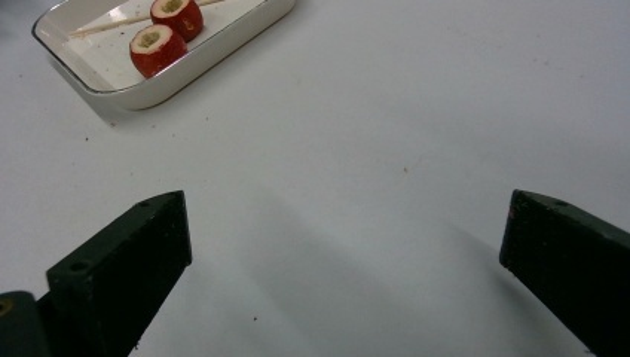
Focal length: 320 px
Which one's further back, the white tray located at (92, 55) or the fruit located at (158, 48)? the white tray
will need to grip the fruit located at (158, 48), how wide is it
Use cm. 2.8 cm
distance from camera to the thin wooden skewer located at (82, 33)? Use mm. 238 mm
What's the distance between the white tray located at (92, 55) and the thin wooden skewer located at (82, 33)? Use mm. 39 mm
